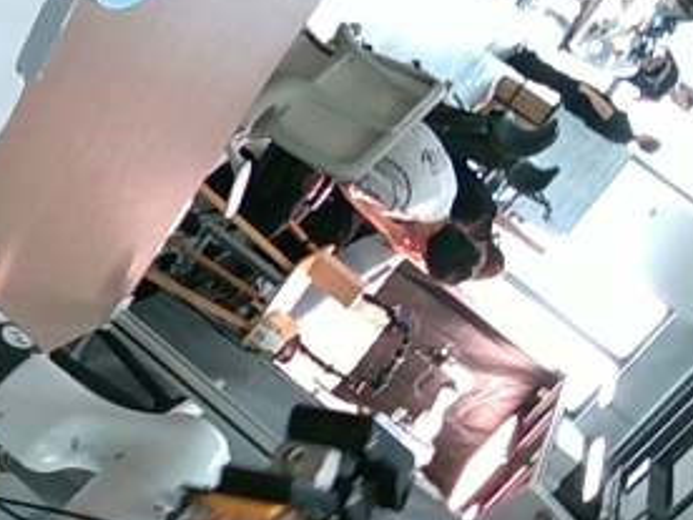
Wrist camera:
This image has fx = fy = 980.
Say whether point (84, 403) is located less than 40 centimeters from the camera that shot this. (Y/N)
N.
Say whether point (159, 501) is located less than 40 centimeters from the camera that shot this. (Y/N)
N.
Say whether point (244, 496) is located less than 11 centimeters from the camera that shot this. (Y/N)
N.
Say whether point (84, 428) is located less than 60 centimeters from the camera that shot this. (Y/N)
N.
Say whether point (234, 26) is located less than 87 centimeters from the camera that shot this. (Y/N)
N.
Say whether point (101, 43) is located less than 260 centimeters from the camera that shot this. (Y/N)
Y.
